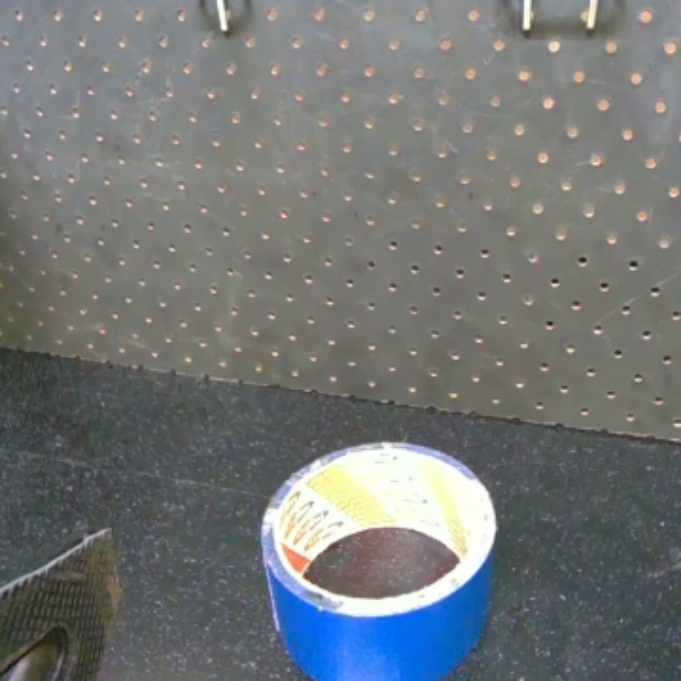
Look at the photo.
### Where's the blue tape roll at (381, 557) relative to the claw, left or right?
Left!

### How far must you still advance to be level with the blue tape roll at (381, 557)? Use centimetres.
It's 13.5 cm.

